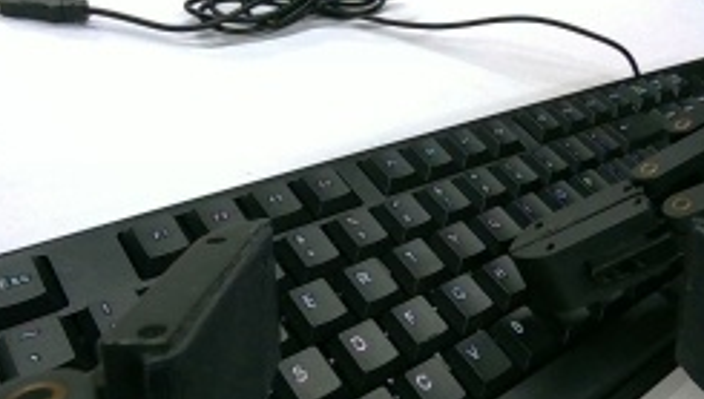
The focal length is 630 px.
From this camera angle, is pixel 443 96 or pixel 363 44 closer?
pixel 443 96

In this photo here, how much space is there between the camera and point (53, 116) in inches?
10.04

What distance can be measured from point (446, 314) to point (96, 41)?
209mm

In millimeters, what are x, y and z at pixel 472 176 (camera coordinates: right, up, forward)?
(46, 9, 234)

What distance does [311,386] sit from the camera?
162mm

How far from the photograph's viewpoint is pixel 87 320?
16.8 centimetres

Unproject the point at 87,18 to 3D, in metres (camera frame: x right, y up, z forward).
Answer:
(-0.120, 0.083, 0.307)

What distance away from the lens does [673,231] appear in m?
0.164

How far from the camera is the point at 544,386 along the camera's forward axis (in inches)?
6.86

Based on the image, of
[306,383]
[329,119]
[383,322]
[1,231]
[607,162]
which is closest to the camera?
[306,383]

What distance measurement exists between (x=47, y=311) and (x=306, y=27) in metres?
0.217

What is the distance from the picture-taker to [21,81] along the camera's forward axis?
0.878 feet

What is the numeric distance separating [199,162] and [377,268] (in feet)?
0.307

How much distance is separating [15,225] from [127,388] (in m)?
0.166

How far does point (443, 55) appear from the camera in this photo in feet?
1.142

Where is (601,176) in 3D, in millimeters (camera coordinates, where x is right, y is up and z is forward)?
(105, 10, 251)

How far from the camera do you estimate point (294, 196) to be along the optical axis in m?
0.209

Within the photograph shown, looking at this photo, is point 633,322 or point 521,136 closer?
point 633,322

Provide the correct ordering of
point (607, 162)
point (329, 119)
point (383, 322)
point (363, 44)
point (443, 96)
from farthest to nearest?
point (363, 44) > point (443, 96) > point (329, 119) > point (607, 162) > point (383, 322)

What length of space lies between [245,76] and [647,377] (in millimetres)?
214

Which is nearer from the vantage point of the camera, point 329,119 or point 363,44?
point 329,119

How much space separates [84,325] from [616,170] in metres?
0.206

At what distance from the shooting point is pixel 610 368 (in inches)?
7.21
